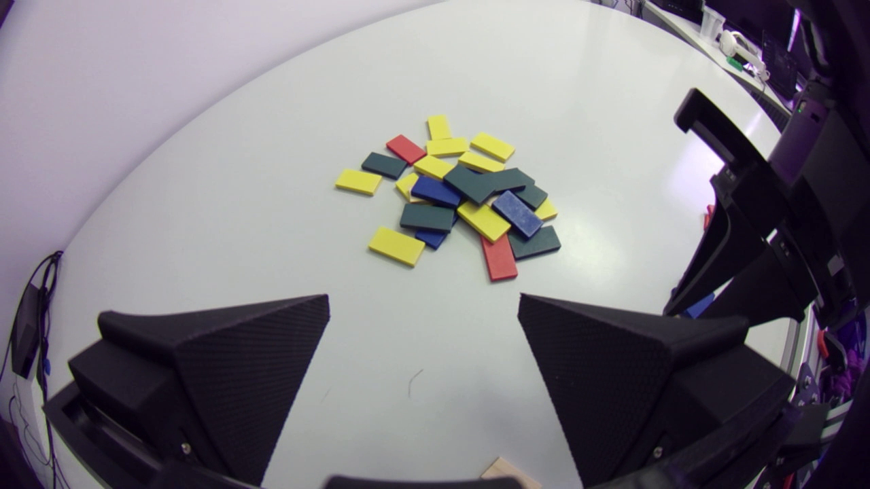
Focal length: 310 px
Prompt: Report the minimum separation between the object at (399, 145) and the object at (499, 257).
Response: 106 millimeters

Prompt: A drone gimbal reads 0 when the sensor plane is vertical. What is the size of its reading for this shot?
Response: 61 degrees

